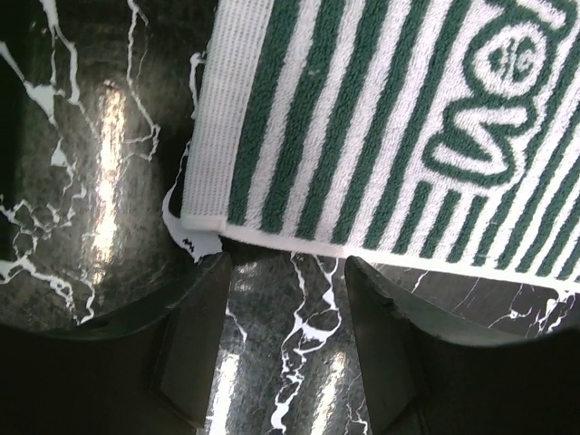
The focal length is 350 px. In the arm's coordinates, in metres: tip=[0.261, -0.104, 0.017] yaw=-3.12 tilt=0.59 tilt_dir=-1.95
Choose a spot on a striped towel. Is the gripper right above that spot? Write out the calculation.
Striped towel: pixel (393, 131)
Where the gripper would land: (281, 256)
Gap right in the image ~ 0.048 m
Gap up in the image ~ 0.054 m
Image right, in the arm's axes = (cos(yaw), sin(yaw)) = (cos(-3.12), sin(-3.12)) = (-1.000, -0.022)
Image up, in the arm's axes = (-sin(yaw), cos(yaw)) = (0.022, -1.000)
Move = gap right * image right + gap up * image up = 0.048 * (-1.000, -0.022) + 0.054 * (0.022, -1.000) = (-0.047, -0.055) m
Goal = tip + move = (0.261, -0.104) + (-0.047, -0.055) = (0.214, -0.159) m
Distance to move = sqrt((-0.047)**2 + (-0.055)**2) = 0.072 m
Lined up (within 0.02 m)? 0.072 >= 0.02, so no
